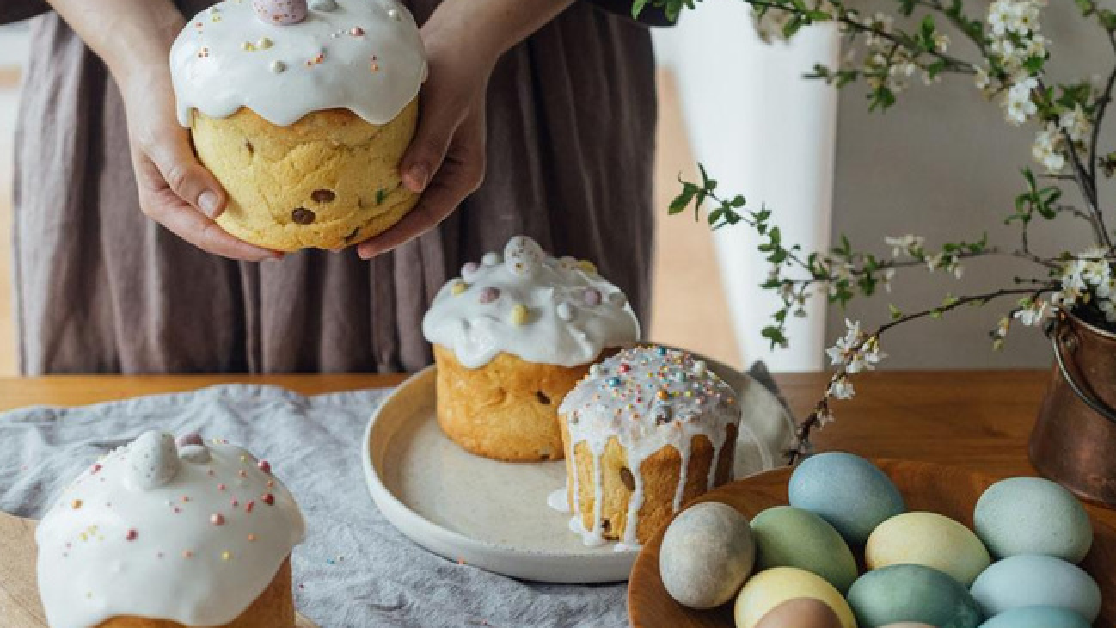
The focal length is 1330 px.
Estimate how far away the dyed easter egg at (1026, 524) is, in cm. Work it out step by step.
Endpoints: (972, 521), (1091, 521)
Real size ≈ 8.2 cm
Size in pixels = 1091 - 972 = 119 px
Depth = focal length × real size / size in pixels = 1330 × 8.2 / 119 = 91.6 cm
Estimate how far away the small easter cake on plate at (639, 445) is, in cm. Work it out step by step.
Endpoints: (643, 344), (641, 546)
Real size ≈ 16.3 cm
Size in pixels = √((643 - 641)² + (546 - 344)²) = 202 px
Depth = focal length × real size / size in pixels = 1330 × 16.3 / 202 = 107.3 cm
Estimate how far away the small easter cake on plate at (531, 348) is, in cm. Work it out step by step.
Endpoints: (583, 260), (460, 448)
Real size ≈ 20.1 cm
Size in pixels = √((583 - 460)² + (448 - 260)²) = 225 px
Depth = focal length × real size / size in pixels = 1330 × 20.1 / 225 = 118.8 cm
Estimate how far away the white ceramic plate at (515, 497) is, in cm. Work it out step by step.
Endpoints: (363, 478), (786, 461)
Real size ≈ 37.0 cm
Size in pixels = √((786 - 363)² + (478 - 461)²) = 423 px
Depth = focal length × real size / size in pixels = 1330 × 37.0 / 423 = 116.3 cm
